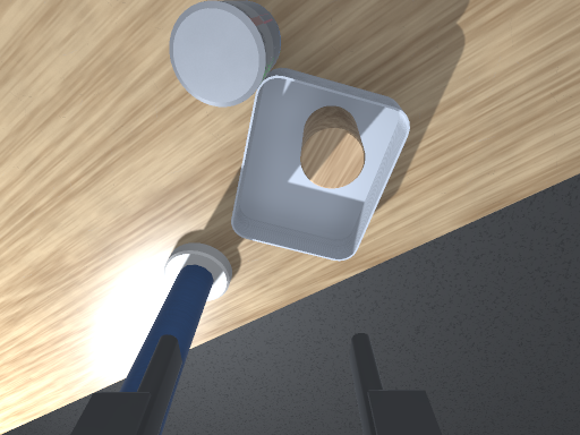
[request] If you want to line up with pixel x=201, y=199, is it a left or a right move?
[reply] Easy: left.
[request] Tool tip moves 10 centimetres along its heading. Still short of the cylinder at pixel x=332, y=147 afterwards? True or false?
[reply] true
[request] Is the tray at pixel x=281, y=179 less than 70 centimetres from the gripper's fingertips? True or false?
[reply] true
[request] What's the offset between my fingertips and the can at pixel x=223, y=50, per axis of my own frame?
[reply] 3.5 centimetres to the left, 9.3 centimetres up and 16.6 centimetres forward in the gripper frame.
[request] How far to the side of the end effector does the cylinder at pixel x=332, y=147 lie?
[reply] From here, 4.6 centimetres to the right.
[request] Using the camera on my hand, how far up or down is the cylinder at pixel x=332, y=147 from where I point?
[reply] It's 1.5 centimetres up.
[request] Please estimate how far pixel x=201, y=199 lies ahead of the gripper tips along its pointing axis.
[reply] Approximately 30.7 centimetres.
